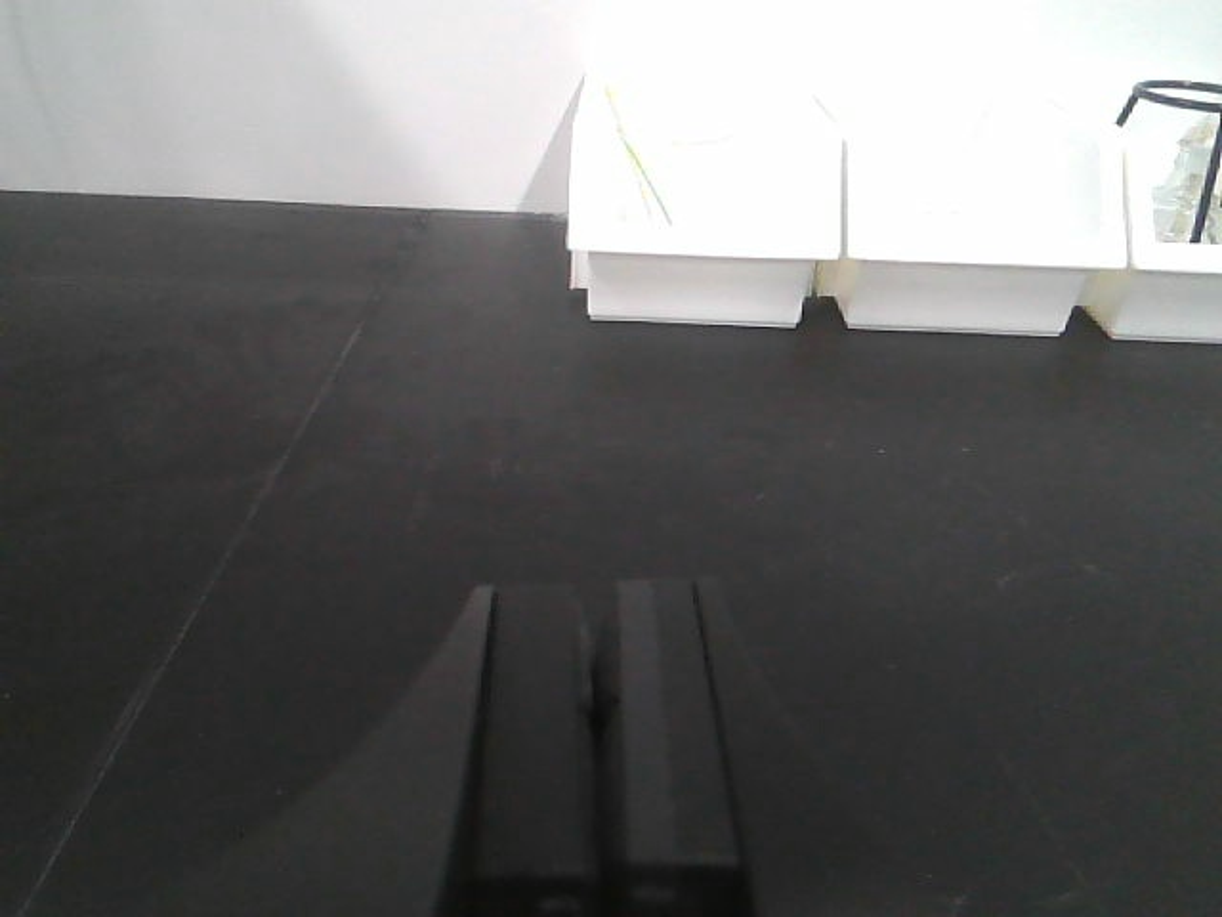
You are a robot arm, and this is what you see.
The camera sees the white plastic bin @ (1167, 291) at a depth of 541 millimetres.
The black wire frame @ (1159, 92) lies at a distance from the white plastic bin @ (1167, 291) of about 212 millimetres.
